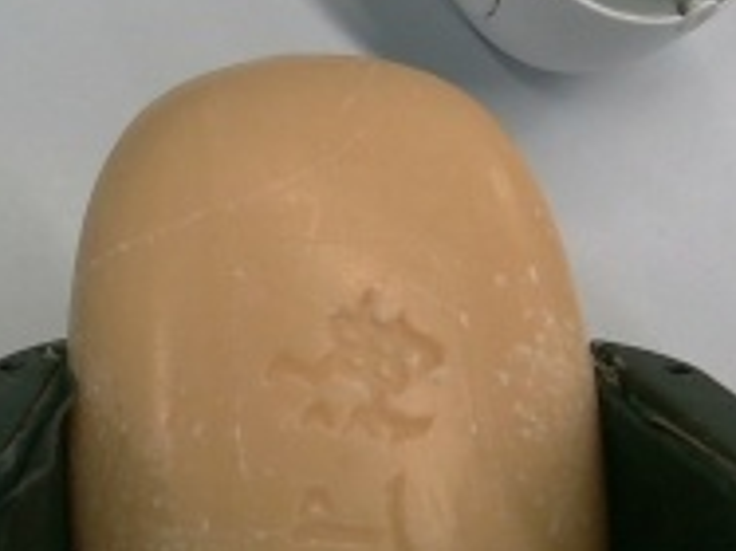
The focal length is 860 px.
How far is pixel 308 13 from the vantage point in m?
0.252

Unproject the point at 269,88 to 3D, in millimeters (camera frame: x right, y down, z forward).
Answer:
(-11, -20, 94)

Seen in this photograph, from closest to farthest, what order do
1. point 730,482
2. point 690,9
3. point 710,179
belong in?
point 730,482 < point 690,9 < point 710,179

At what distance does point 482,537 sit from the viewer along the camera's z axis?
78 mm

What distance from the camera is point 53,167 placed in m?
0.217

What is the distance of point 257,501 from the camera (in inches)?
2.93

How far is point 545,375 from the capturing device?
8.7 centimetres

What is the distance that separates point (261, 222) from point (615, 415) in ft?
0.135

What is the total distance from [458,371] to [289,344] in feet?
0.053

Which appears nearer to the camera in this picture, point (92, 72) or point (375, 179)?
point (375, 179)

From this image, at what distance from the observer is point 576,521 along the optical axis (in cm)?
8.5

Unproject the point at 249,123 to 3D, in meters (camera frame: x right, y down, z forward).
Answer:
(-0.012, -0.016, 0.090)

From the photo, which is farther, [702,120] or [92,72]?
[702,120]

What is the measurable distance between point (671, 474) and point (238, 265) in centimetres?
4.5

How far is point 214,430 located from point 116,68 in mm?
178

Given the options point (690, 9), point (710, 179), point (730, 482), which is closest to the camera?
point (730, 482)

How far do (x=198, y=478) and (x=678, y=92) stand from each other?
237mm

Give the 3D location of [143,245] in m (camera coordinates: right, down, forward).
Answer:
(-0.022, -0.003, 0.084)

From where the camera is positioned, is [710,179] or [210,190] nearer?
[210,190]

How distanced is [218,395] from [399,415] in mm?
17

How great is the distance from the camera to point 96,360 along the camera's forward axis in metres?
0.082

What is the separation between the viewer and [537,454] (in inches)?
3.27

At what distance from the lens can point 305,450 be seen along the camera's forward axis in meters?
0.076
